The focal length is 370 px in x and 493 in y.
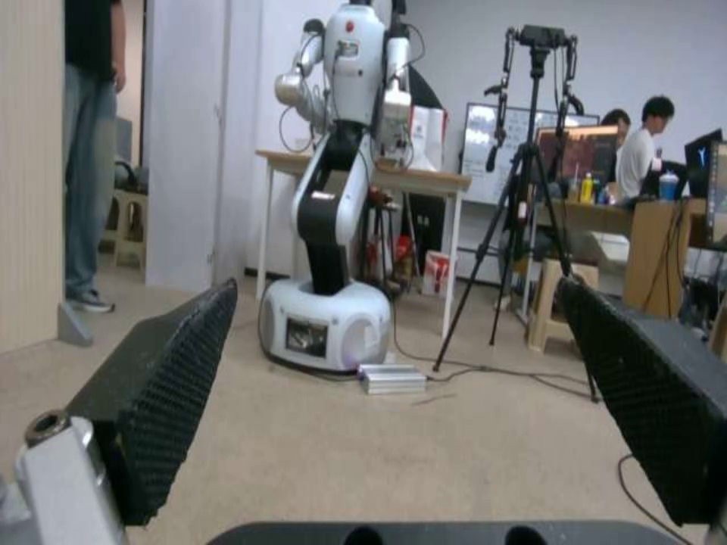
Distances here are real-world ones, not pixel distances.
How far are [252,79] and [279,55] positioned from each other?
0.230 meters

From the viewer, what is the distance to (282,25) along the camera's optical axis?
2580 millimetres

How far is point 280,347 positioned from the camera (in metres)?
1.381

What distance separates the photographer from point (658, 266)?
6.226 feet

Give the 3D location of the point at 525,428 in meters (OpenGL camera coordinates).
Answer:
(0.508, -0.374, -1.194)

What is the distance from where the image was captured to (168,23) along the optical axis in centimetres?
200.0

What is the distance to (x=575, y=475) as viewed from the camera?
981 millimetres

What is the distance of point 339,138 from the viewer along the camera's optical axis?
5.234ft

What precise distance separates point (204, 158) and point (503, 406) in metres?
1.797

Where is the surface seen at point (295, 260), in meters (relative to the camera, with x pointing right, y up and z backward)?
(-0.514, 0.070, -2.670)

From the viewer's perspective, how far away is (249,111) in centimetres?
254.1

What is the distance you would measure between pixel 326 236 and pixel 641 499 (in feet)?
3.541

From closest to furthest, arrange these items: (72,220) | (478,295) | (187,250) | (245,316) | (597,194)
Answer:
(72,220)
(245,316)
(187,250)
(597,194)
(478,295)

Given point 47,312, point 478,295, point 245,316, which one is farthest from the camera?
point 478,295

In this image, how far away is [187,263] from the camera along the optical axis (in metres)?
2.117

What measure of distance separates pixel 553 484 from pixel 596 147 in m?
2.284

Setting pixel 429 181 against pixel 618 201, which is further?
pixel 618 201

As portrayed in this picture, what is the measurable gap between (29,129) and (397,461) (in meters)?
1.336

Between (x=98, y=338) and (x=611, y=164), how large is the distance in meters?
3.011

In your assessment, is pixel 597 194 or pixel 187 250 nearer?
pixel 187 250

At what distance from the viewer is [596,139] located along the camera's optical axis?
2.605 meters

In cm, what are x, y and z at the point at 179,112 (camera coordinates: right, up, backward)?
(-104.3, 67.0, -205.1)

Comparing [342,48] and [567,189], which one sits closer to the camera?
[342,48]
